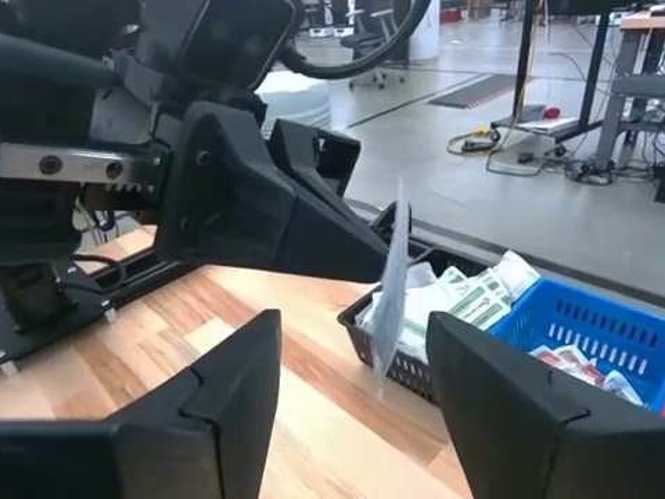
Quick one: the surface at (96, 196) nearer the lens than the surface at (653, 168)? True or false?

True.

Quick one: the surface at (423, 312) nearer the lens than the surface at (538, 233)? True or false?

True.

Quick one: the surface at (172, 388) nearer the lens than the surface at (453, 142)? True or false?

True.

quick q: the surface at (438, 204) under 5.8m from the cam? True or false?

True.

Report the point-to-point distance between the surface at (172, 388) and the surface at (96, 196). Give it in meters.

0.11m.

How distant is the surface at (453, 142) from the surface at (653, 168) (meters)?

1.31m.

